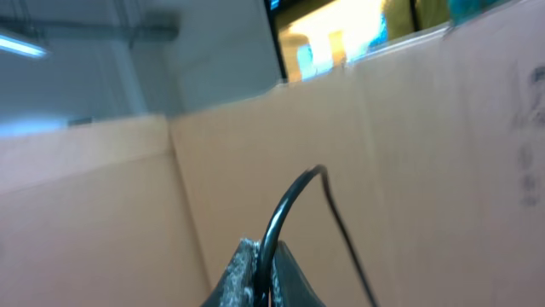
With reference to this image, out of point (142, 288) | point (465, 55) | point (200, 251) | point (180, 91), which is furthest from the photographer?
point (180, 91)

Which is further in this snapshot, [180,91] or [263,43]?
[180,91]

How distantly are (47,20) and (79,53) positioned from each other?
350mm

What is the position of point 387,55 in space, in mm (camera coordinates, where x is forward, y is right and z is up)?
(401, 171, 140)

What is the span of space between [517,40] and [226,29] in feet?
8.548

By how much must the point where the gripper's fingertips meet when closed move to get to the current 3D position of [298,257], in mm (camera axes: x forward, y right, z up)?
(547, 67, -211)

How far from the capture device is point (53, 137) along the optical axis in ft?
2.473

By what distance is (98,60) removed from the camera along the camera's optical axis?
274.8 cm

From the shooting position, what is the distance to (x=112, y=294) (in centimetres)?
81.8

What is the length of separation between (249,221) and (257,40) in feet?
6.715

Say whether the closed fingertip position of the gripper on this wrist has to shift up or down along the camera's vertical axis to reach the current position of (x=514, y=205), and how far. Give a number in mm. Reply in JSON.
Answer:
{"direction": "down", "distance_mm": 34}

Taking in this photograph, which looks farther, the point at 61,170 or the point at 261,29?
the point at 261,29

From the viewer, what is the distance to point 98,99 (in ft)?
9.003

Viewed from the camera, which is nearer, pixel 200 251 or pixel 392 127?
pixel 392 127

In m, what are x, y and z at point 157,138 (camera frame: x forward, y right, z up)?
(0.919, -0.373, 0.045)

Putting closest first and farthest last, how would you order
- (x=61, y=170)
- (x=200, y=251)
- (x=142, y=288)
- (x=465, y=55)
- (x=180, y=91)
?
(x=465, y=55), (x=61, y=170), (x=142, y=288), (x=200, y=251), (x=180, y=91)

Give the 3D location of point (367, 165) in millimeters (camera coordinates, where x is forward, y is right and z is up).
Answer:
(467, 165, -22)

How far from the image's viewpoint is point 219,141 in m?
0.732

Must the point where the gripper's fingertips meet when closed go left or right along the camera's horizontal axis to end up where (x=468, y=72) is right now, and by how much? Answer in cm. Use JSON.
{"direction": "right", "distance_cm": 24.8}

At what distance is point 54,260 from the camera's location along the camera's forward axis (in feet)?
2.416

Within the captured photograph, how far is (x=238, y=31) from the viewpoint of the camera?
2525mm

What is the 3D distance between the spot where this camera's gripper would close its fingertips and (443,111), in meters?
0.374

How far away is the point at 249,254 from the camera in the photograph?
0.263ft

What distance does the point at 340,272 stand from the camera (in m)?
0.569

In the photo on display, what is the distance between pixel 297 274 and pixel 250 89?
102.31 inches

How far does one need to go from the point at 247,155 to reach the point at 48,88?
2769mm

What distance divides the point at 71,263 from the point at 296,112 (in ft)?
2.462
